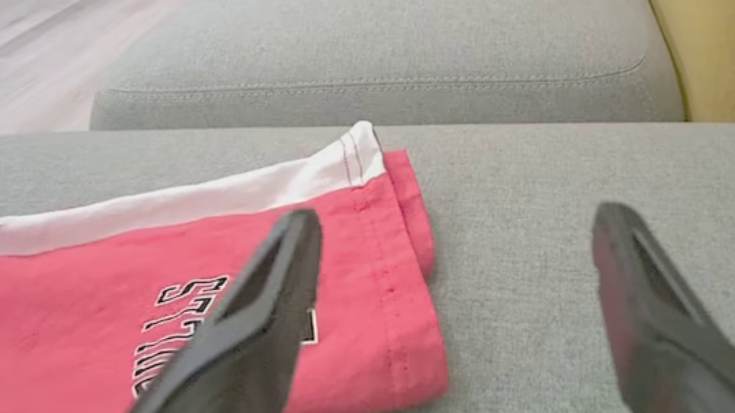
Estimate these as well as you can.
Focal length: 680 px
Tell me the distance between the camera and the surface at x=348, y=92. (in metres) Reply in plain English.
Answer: Looks like 0.586 m.
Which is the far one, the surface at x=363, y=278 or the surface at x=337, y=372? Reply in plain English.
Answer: The surface at x=363, y=278, by depth.
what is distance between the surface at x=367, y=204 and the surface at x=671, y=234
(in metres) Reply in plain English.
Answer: Somewhere around 0.134 m.
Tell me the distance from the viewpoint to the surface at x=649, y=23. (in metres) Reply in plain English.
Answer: About 0.615 m from the camera.
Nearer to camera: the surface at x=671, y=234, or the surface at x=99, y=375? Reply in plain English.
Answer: The surface at x=99, y=375 sits closer.
